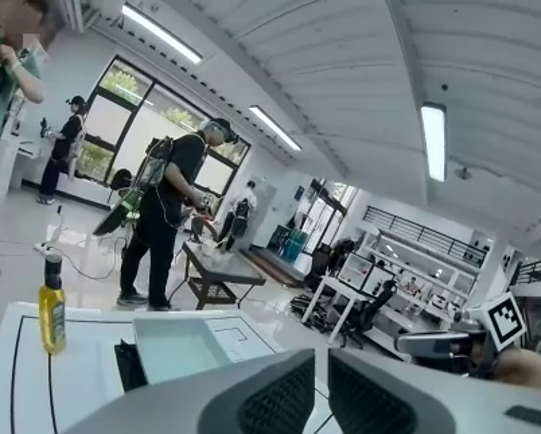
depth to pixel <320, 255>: 10.5 ft
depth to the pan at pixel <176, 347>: 1.1 ft
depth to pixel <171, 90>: 11.7 ft
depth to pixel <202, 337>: 1.3 ft
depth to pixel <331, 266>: 10.1 ft
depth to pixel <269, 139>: 15.3 ft
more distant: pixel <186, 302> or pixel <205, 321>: Pixel <186, 302>
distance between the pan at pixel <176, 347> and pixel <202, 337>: 0.2 ft
